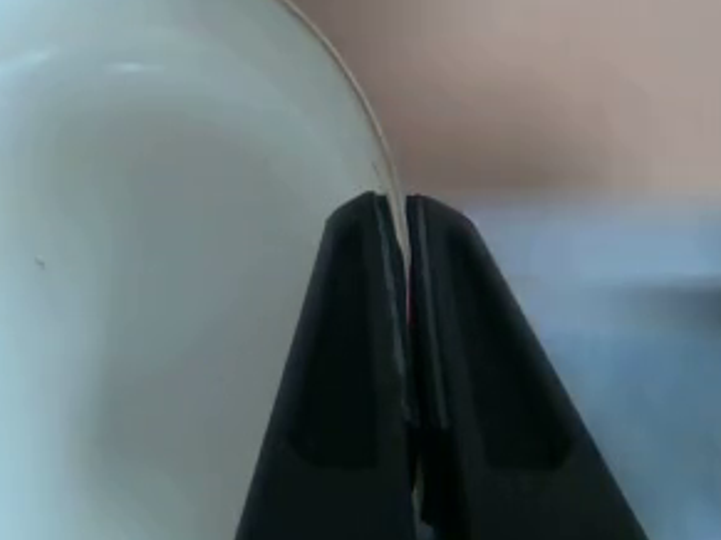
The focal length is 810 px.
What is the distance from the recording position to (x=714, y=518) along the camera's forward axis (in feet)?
2.827

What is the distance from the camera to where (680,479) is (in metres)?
0.878

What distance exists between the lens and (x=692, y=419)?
34.90 inches

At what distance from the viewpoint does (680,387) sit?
2.939ft
